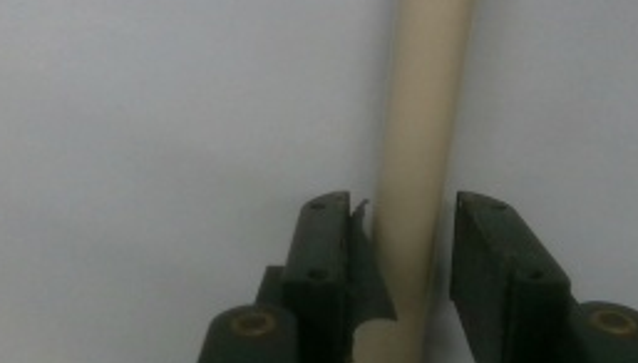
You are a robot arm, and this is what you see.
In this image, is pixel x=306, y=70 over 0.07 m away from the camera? Yep
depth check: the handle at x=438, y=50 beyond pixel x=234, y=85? Nope
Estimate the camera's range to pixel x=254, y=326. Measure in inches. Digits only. 2.7
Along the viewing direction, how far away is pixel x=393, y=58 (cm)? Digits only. 11.1
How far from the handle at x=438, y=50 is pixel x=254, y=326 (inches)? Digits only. 2.4
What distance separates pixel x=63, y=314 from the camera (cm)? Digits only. 13.2
